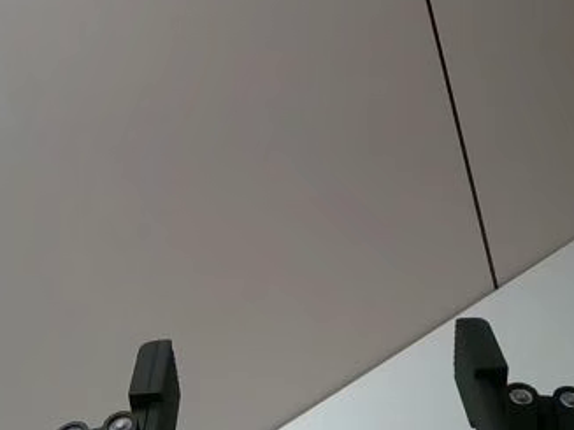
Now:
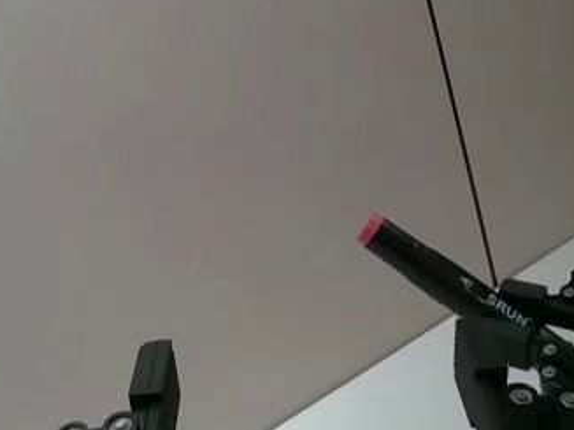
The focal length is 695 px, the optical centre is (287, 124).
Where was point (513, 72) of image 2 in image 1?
[513, 74]
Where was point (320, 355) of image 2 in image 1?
[321, 356]
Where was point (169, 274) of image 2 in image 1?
[170, 276]
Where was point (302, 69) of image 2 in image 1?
[302, 71]
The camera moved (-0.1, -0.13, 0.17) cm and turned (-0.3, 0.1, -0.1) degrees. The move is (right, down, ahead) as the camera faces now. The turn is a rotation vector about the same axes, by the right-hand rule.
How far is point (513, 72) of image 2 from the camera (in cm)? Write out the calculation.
In image 1: (513, 74)
Lens distortion: small
With the camera's turn undone = (513, 74) rotated by (0.3, -0.1, 0.1) degrees = (512, 71)
Disparity in x = 512 - 513 = -1 px, too small to triangulate
Estimated depth ≈ 59.1 cm
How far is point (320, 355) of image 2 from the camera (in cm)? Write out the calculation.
In image 1: (321, 356)
Lens distortion: small
With the camera's turn undone = (321, 356) rotated by (0.3, -0.1, 0.1) degrees = (319, 352)
Disparity in y = 352 - 355 = -3 px, too small to triangulate
Estimated depth ≈ 54.4 cm
